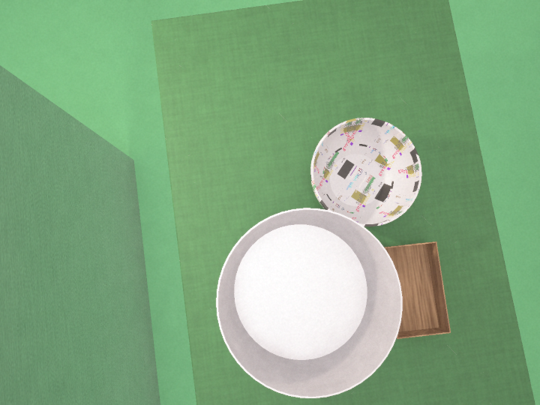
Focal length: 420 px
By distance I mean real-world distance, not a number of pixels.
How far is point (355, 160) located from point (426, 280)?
about 224 mm
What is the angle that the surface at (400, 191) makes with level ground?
about 59°
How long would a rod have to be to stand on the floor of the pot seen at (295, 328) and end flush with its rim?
about 149 mm
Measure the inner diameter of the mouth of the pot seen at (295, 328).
about 228 mm
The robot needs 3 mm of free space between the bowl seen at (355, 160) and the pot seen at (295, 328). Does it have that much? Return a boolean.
true
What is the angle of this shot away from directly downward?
about 7°
